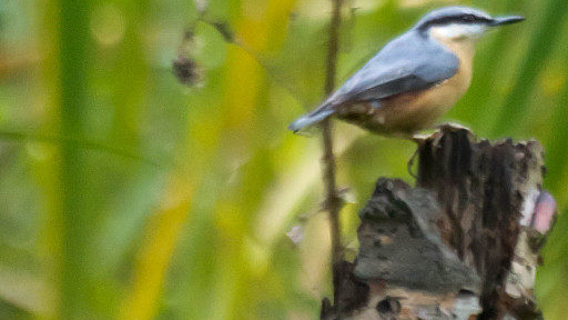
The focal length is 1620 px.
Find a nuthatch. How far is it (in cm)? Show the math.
Position in the image: (411, 75)
Endpoints: (293, 130), (519, 17)
Span in the image = √((519 - 293)² + (130 - 17)²) = 253 px
Physical span ≈ 13.6 cm
Depth = focal length · physical span / span in the image = 1620 · 13.6 / 253 = 87.1 cm
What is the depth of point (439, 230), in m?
0.708
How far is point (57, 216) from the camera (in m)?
1.006
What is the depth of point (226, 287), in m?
1.041
